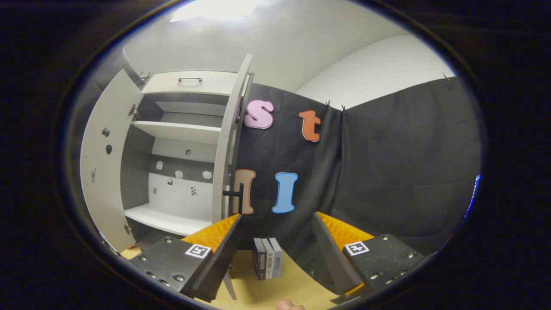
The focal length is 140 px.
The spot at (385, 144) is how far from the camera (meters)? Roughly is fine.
0.63

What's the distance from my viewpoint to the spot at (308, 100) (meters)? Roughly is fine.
1.00

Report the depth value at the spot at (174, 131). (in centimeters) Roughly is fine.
45

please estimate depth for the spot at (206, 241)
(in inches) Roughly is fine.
3

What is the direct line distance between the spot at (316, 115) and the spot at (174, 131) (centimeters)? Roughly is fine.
95

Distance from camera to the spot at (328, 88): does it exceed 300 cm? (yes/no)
No

